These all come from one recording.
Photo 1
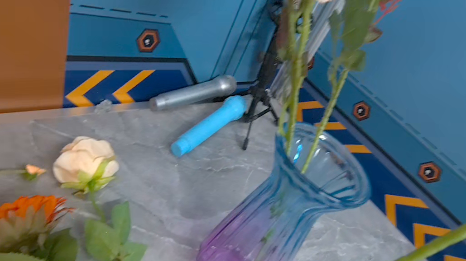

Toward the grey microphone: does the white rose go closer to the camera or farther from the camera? farther
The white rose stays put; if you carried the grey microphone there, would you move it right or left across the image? left
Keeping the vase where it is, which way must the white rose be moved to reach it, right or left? right
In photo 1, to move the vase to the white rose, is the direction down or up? up
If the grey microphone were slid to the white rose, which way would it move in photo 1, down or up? down
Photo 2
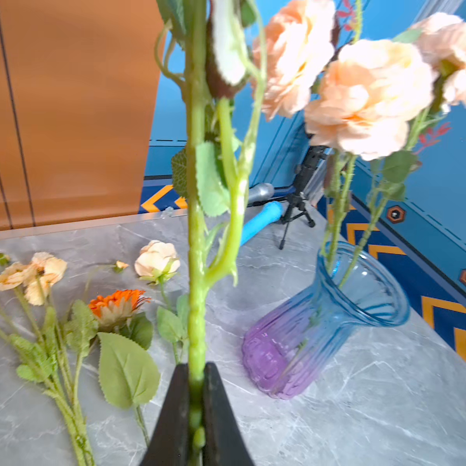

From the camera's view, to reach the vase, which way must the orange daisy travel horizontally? right
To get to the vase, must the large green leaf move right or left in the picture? right
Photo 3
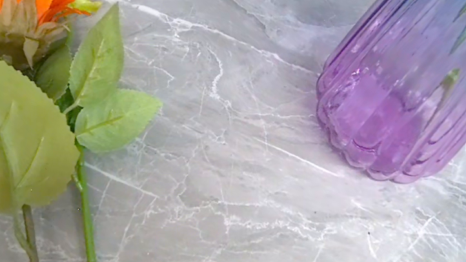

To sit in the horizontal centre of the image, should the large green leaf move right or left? right
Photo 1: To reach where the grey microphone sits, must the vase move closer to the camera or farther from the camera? farther
